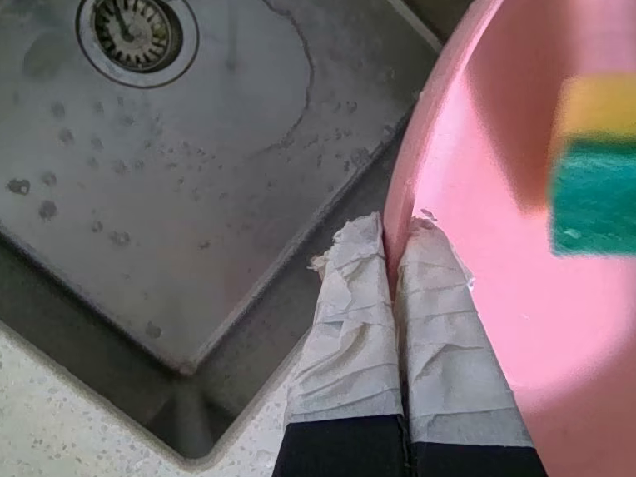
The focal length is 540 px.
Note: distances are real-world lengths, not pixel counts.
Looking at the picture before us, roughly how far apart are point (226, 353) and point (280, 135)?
0.234m

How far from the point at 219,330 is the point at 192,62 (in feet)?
0.906

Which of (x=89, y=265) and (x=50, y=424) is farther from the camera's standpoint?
(x=89, y=265)

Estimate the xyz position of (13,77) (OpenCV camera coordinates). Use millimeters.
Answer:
(-285, -151, 518)

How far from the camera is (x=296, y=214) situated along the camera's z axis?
1.896 feet

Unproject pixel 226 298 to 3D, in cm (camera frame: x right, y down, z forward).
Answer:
(-9.4, 6.1, 55.3)

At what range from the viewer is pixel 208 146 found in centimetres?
56.1

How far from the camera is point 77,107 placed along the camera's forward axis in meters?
0.532

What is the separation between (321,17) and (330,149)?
0.476 feet

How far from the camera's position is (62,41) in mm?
533

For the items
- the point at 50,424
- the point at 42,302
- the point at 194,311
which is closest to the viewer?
the point at 50,424

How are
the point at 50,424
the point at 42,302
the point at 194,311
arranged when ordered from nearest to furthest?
the point at 50,424
the point at 42,302
the point at 194,311

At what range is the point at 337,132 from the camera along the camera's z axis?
0.596 metres

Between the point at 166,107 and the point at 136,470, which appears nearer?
the point at 136,470

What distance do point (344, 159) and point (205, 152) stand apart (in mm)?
148

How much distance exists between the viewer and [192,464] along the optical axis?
1.129ft

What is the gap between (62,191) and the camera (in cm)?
52.1

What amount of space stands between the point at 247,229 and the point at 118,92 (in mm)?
184

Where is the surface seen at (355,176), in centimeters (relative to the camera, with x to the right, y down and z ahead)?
(4.2, -6.9, 59.9)

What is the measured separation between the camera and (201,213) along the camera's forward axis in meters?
0.554

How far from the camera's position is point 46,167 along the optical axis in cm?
51.9

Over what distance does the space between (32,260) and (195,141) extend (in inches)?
7.53
